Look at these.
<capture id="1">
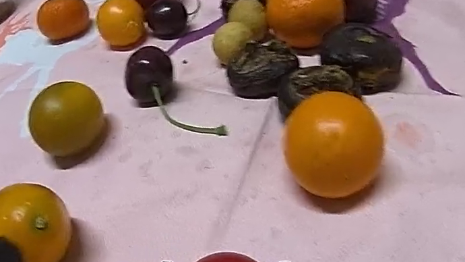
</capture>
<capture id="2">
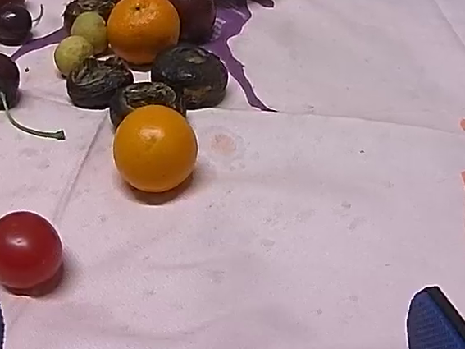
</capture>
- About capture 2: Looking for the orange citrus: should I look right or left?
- Left
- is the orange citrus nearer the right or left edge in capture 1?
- Right
